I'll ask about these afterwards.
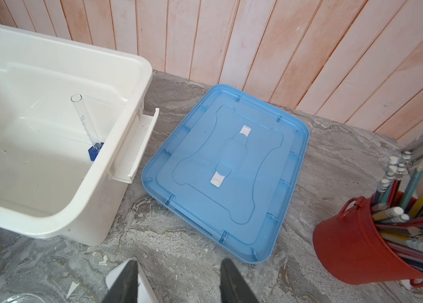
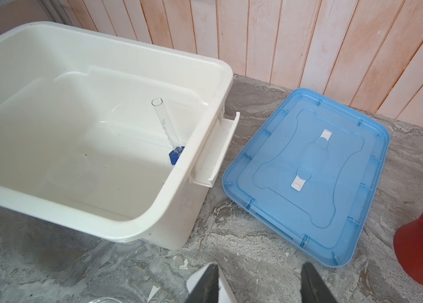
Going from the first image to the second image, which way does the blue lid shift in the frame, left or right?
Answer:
right
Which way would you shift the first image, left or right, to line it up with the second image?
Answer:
right
